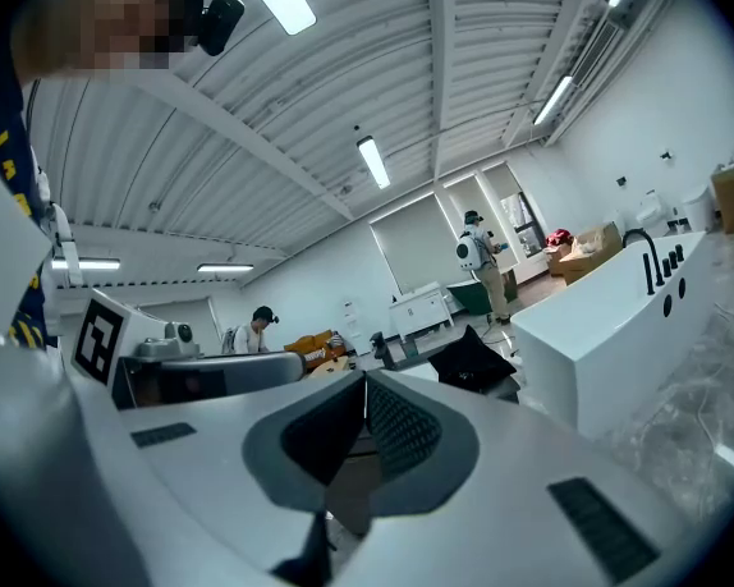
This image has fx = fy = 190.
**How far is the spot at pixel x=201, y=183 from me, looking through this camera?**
around 1498 millimeters

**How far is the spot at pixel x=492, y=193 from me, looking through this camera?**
around 3351 millimeters

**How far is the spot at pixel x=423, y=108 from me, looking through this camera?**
around 1706 millimeters

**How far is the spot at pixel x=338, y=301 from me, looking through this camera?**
around 4371 millimeters

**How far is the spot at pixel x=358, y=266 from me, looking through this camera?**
around 4206 millimeters

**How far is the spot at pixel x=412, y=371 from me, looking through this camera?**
around 811 millimeters

